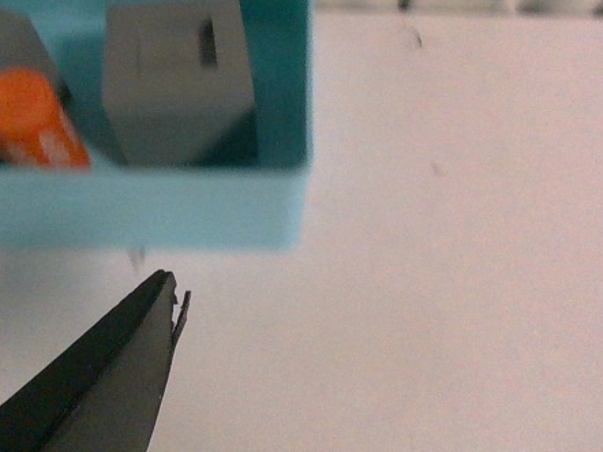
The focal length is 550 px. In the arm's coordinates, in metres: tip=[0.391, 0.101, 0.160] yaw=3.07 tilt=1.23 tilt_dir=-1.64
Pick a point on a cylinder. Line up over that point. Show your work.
Cylinder: pixel (22, 123)
Going straight down, the gripper lands: below the image
Gap right in the image ~ -0.185 m
Gap up in the image ~ 0.166 m
Image right, in the arm's axes = (cos(yaw), sin(yaw)) = (cos(3.07), sin(3.07)) = (-0.997, 0.072)
Image up, in the arm's axes = (-sin(yaw), cos(yaw)) = (-0.072, -0.997)
Move = gap right * image right + gap up * image up = -0.185 * (-0.997, 0.072) + 0.166 * (-0.072, -0.997) = (0.172, -0.179) m
Target = tip + move = (0.391, 0.101) + (0.172, -0.179) = (0.563, -0.078) m
Length of the move = sqrt(0.172**2 + (-0.179)**2) = 0.248 m
Lined up already (within 0.02 m)? 0.248 >= 0.02, so no
